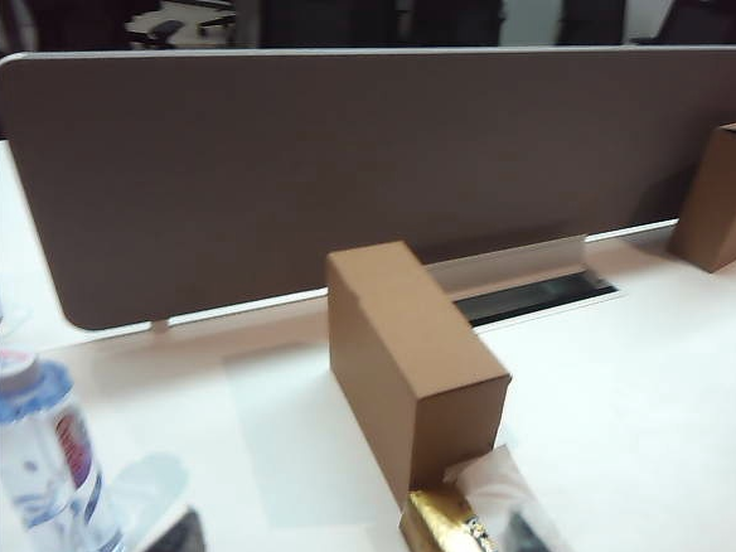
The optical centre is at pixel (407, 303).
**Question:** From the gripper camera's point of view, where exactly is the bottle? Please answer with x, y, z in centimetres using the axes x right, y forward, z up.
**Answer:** (-25.1, 40.2, -11.8)

